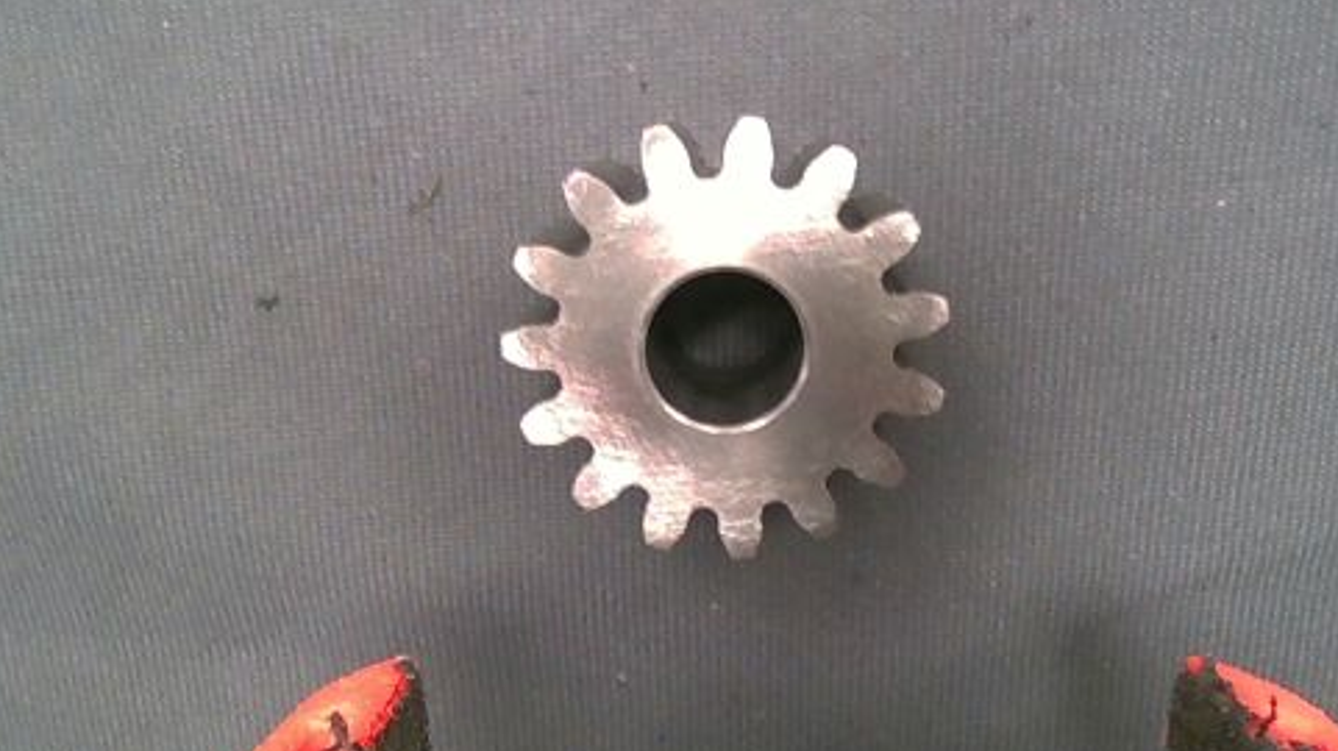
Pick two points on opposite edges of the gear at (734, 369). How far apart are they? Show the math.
Physical size ≈ 3.6 cm
Edge pixels: (666, 129), (772, 501)
Size in pixels = √((772 - 666)² + (501 - 129)²) = 387 px
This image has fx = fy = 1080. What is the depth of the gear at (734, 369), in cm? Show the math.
Distance = focal length · physical size / size in pixels = 1080 · 3.6 / 387 = 10.0 cm
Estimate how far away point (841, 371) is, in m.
0.102
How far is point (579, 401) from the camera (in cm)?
10.3
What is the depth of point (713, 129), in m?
0.114
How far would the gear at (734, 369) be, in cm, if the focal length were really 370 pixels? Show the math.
Distance = focal length · physical size / size in pixels = 370 · 3.6 / 387 = 3.4 cm
